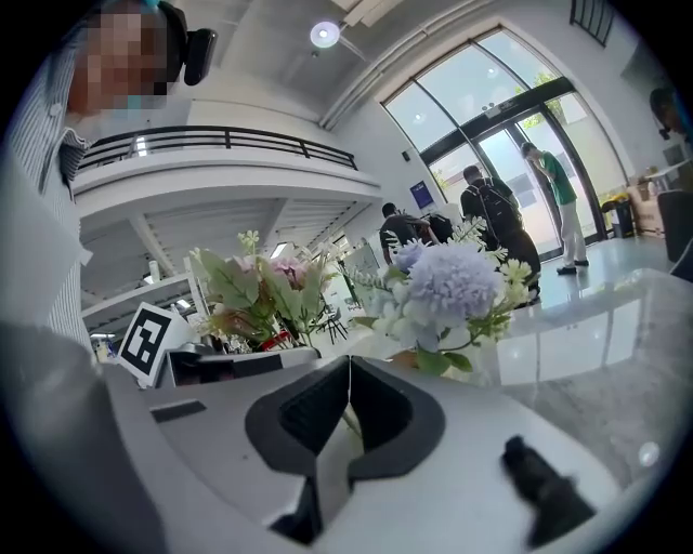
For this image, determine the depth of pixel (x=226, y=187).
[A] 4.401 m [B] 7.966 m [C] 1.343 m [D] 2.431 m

[C] 1.343 m

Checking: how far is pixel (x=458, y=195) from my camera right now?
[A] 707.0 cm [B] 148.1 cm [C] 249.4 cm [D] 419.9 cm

[C] 249.4 cm

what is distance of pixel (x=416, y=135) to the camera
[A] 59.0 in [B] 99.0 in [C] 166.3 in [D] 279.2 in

[B] 99.0 in

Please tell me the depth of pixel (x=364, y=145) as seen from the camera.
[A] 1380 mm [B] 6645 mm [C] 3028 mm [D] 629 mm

[C] 3028 mm

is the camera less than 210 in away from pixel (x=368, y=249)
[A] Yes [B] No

[A] Yes

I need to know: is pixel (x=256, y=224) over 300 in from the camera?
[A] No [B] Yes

[A] No

